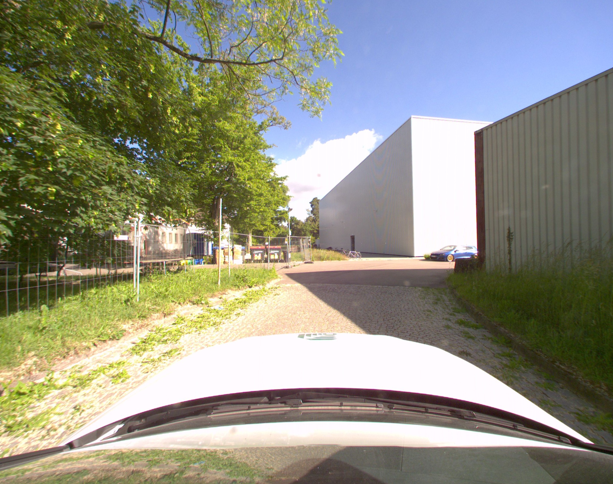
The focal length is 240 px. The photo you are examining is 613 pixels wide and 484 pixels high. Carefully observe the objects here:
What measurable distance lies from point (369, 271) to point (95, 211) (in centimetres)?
1113

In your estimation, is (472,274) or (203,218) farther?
(203,218)

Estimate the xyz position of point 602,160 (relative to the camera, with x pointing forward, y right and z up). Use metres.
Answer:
(5.49, 7.07, 1.91)

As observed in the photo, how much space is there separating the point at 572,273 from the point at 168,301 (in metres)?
7.58

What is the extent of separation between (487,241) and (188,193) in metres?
10.1

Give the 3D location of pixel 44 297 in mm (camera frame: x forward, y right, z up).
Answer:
(6700, -7059, -1473)

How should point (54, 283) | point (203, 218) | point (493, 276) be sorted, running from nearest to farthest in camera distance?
point (493, 276)
point (54, 283)
point (203, 218)

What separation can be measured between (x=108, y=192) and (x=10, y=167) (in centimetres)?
134

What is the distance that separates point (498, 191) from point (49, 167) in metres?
11.4

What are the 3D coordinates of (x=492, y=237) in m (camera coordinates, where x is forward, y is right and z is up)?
(8.40, 6.70, 0.14)

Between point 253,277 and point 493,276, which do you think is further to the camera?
point 253,277

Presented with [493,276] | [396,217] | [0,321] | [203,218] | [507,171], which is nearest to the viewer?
[0,321]

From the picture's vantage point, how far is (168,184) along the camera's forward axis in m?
6.44

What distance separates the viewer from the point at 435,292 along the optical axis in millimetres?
7188

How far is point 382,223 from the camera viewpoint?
31.2 meters

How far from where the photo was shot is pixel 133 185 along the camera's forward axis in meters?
5.06

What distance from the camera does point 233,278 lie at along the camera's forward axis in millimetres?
8359

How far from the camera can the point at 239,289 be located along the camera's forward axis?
8.01 metres

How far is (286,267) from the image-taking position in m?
15.4

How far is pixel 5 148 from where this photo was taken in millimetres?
2922

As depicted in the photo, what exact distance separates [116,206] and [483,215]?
35.8ft

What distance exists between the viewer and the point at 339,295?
6.99 m

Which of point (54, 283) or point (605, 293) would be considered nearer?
point (605, 293)
